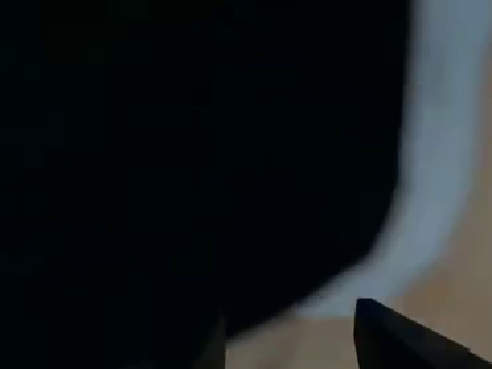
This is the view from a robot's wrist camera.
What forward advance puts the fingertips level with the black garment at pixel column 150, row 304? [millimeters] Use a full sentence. Moving straight along its axis, the tool tip reaches the level of the black garment at pixel column 150, row 304 after 108 millimeters.
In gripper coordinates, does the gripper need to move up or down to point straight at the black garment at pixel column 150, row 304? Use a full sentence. In the gripper's own frame, the vertical direction toward the black garment at pixel column 150, row 304 is down.
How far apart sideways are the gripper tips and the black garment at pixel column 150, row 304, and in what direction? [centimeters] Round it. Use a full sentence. Relative to the jaws, the side-to-side position of the black garment at pixel column 150, row 304 is 7 centimeters left.
